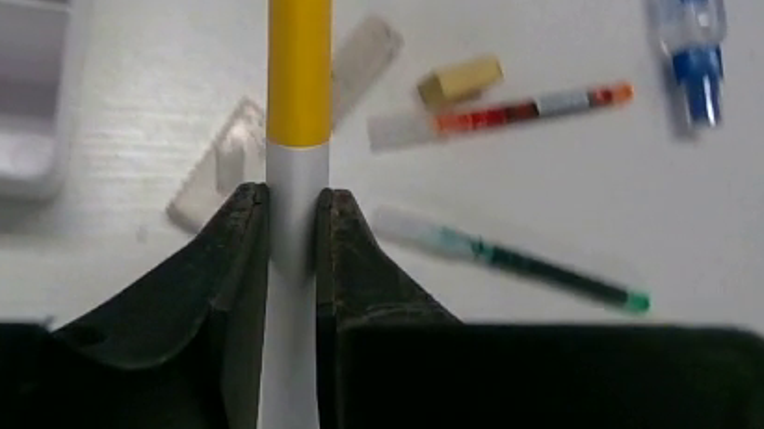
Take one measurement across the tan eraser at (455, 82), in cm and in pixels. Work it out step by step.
True span ≈ 3.8 cm
Edges: (421, 94), (500, 68)
Span in pixels = √((500 − 421)² + (94 − 68)²) = 83 px
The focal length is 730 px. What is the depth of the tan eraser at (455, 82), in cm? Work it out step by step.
Distance = focal length × true span ÷ span in pixels = 730 × 3.8 ÷ 83 = 33.4 cm
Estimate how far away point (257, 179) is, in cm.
29.5
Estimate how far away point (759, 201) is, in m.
0.384
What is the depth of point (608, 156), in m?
0.363
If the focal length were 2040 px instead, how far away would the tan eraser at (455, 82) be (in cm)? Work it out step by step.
Distance = focal length × true span ÷ span in pixels = 2040 × 3.8 ÷ 83 = 93.4 cm
